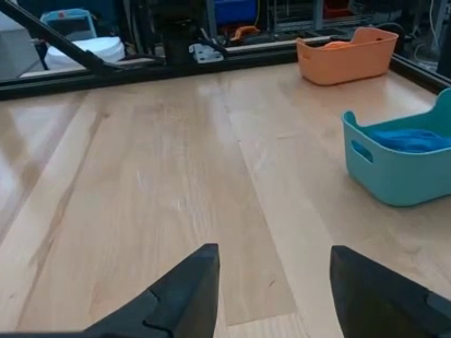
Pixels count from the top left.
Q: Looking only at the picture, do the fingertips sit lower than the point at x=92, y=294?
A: No
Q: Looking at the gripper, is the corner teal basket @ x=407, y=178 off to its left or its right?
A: Right
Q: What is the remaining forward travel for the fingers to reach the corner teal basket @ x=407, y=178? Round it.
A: 18 centimetres
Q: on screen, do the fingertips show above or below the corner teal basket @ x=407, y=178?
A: Below
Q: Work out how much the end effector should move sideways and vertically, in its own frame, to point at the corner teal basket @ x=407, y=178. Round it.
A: 12 centimetres to the right; 3 centimetres down
